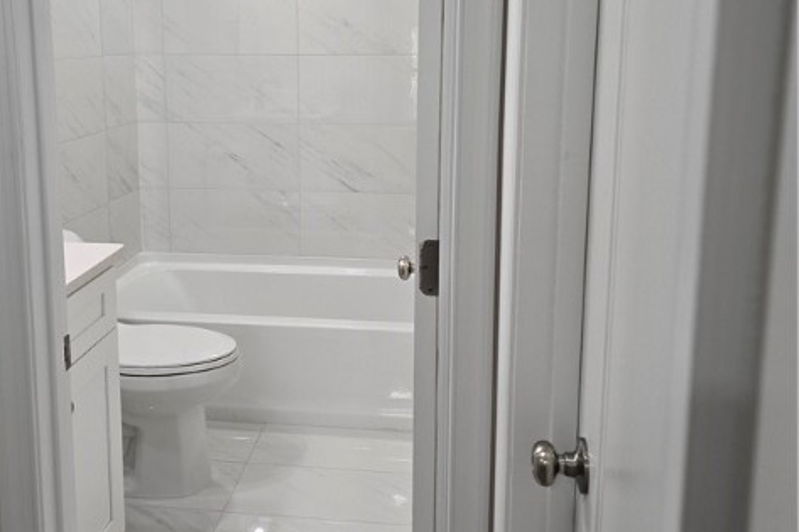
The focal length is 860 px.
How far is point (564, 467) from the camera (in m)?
1.010
